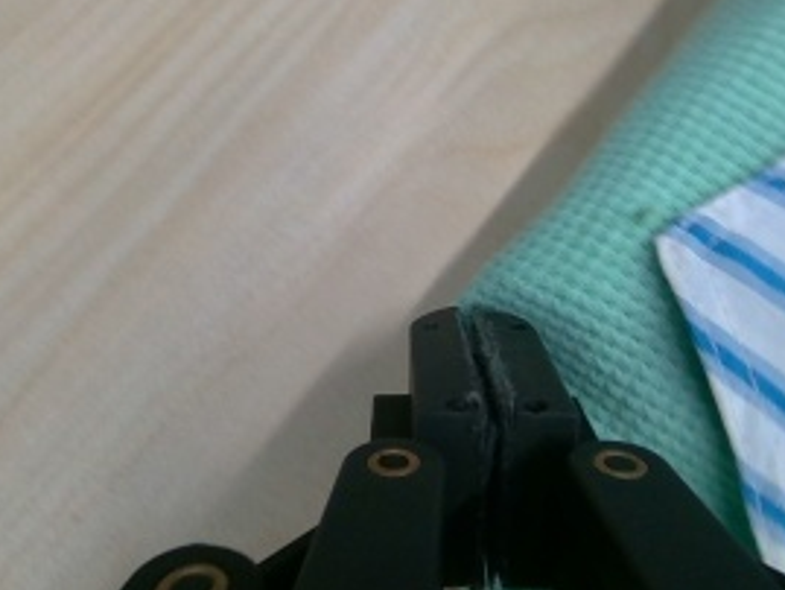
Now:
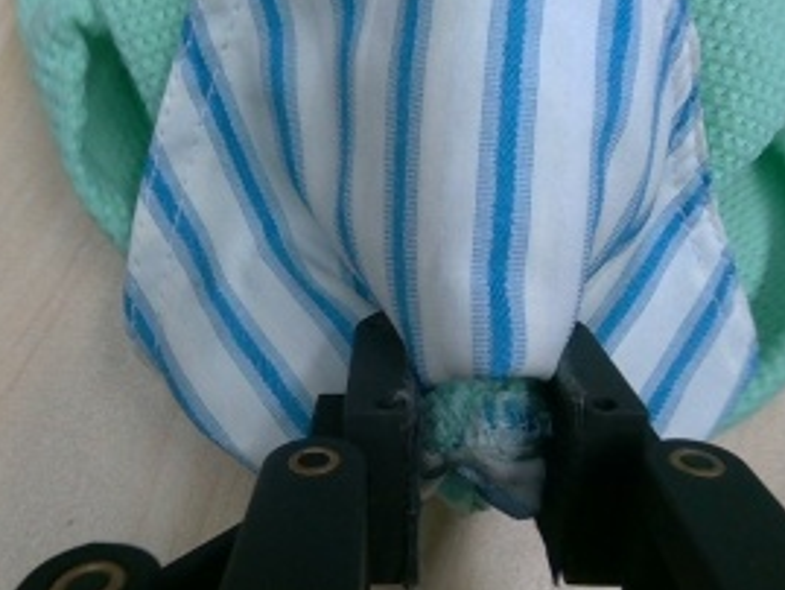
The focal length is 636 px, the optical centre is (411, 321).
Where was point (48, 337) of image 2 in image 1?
[315, 289]
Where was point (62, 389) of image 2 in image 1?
[319, 341]
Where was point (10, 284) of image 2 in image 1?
[291, 233]
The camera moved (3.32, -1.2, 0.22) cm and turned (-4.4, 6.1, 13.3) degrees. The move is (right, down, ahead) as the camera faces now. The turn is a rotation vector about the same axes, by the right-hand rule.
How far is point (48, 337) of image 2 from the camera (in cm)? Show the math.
Match in image 1: (315, 289)
Lens distortion: small
Corrected for the turn = (315, 289) rotated by (4.4, -6.1, -13.3) degrees = (233, 271)
Parallax in x = 233 − 48 = 185 px
Pixels from centre = 233 − 411 = -178 px
Depth = (focal length × move right − pixels from centre × move ahead) / parallax = (636 × 3.32 − (-178) × 0.22) / 185 = (2111.52 − (-39.16)) / 185 = 2150.68 / 185 = 11.6 cm
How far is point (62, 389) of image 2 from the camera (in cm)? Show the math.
Match in image 1: (319, 341)
Lens distortion: small
Corrected for the turn = (319, 341) rotated by (4.4, -6.1, -13.3) degrees = (251, 321)
Parallax in x = 251 − 62 = 189 px
Pixels from centre = 251 − 411 = -160 px
Depth = (focal length × move right − pixels from centre × move ahead) / parallax = (636 × 3.32 − (-160) × 0.22) / 189 = (2111.52 − (-35.2)) / 189 = 2146.72 / 189 = 11.4 cm
